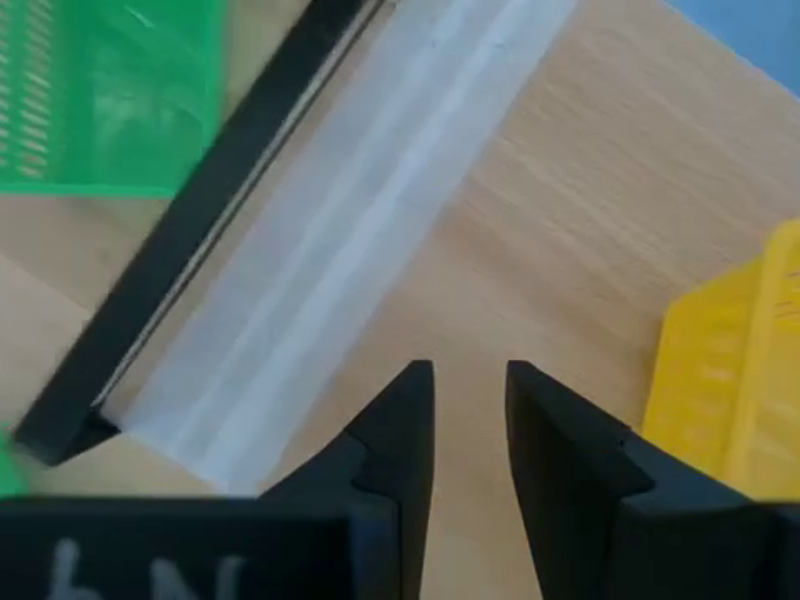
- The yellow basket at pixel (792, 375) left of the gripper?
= No.
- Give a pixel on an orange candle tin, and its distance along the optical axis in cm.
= Orange candle tin not visible.
